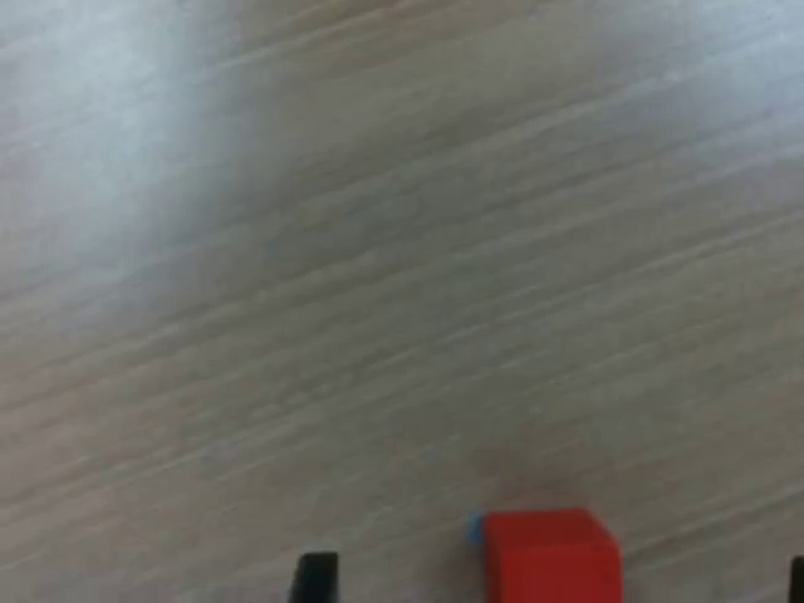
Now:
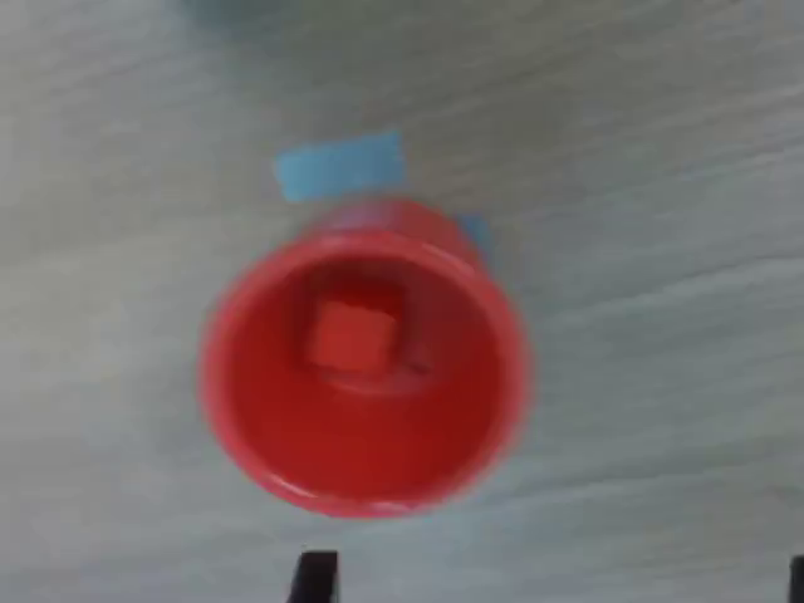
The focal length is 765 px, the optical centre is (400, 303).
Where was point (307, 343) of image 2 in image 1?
out of view
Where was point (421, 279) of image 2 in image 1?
out of view
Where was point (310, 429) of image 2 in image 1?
out of view
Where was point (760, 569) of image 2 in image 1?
out of view
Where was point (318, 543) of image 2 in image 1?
out of view
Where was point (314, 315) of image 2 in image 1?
out of view
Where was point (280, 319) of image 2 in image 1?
out of view
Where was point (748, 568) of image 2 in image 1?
out of view
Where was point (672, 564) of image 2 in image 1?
out of view
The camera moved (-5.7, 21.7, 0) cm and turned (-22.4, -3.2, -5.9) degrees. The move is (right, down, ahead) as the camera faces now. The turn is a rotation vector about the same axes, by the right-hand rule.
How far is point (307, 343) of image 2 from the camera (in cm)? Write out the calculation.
In image 1: out of view, so can't triangulate
Depth ≈ 29.3 cm
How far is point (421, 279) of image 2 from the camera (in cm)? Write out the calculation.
In image 1: out of view, so can't triangulate
Depth ≈ 28.2 cm
